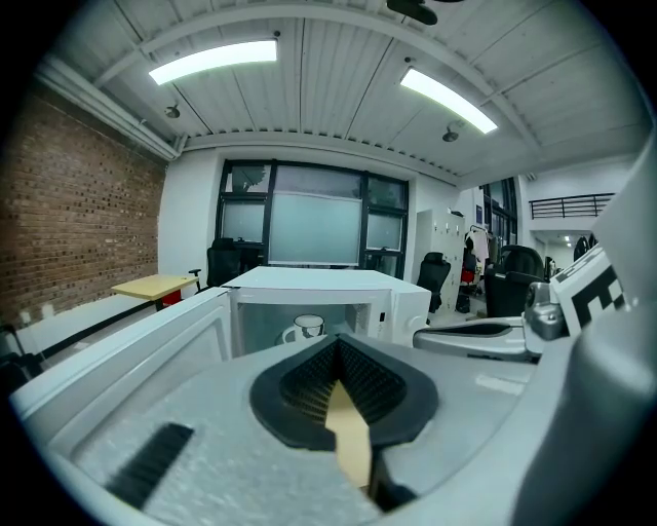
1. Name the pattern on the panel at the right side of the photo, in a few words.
Black and white blocky squares
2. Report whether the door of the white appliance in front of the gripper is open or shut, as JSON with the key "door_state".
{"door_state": "open"}
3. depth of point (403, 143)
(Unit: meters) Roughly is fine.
2.0
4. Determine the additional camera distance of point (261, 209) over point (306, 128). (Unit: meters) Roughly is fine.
0.5
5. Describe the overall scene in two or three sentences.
A gripper with dark, ridged fingers faces a white microwave-like appliance with a mug inside. Around it is a bright, office-like room with black chairs, pale lockers, a brick wall on the left and large dark-framed windows at the back. Two long lights hang from a white ribbed ceiling.
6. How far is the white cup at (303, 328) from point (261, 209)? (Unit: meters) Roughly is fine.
2.6
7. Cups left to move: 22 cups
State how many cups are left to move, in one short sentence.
There are 22 cups left to move.
